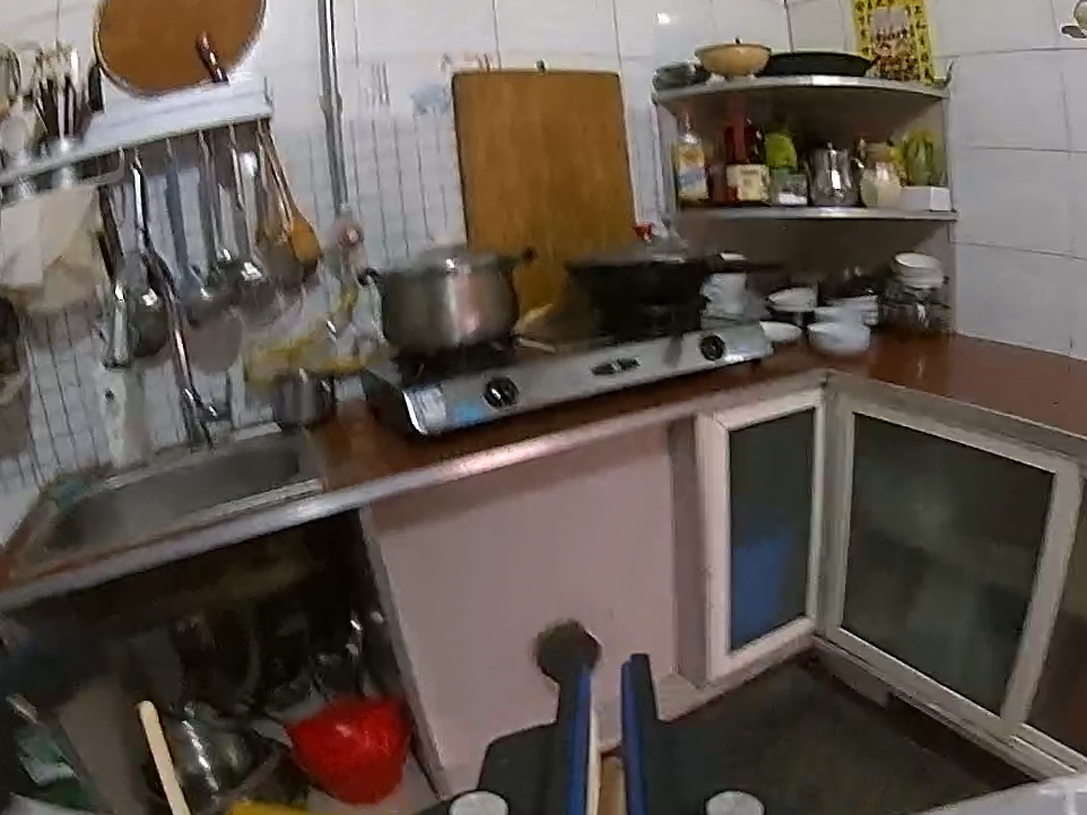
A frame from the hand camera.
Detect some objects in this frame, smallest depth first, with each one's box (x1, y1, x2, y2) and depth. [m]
1. stainless steel sink: [35, 433, 322, 556], 0.984 m
2. gas stove: [363, 321, 772, 436], 1.008 m
3. metal ladle: [115, 161, 169, 361], 1.039 m
4. silver cooking pot: [359, 246, 533, 355], 1.093 m
5. metal ladle: [166, 145, 232, 327], 1.111 m
6. metal ladle: [199, 132, 238, 305], 1.154 m
7. metal ladle: [228, 133, 278, 313], 1.196 m
8. black wok: [564, 246, 777, 320], 1.258 m
9. white bowl: [807, 320, 871, 356], 1.422 m
10. glass jar: [859, 144, 905, 210], 1.448 m
11. glass jar: [879, 253, 950, 337], 1.561 m

